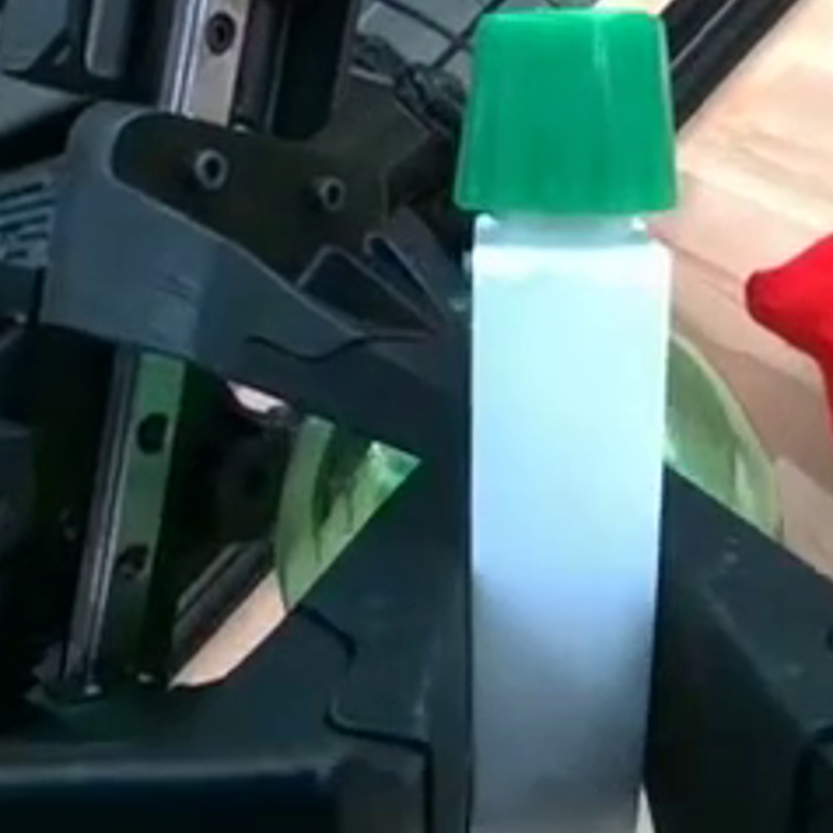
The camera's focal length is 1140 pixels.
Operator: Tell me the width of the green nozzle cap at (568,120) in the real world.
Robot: 1.4 centimetres
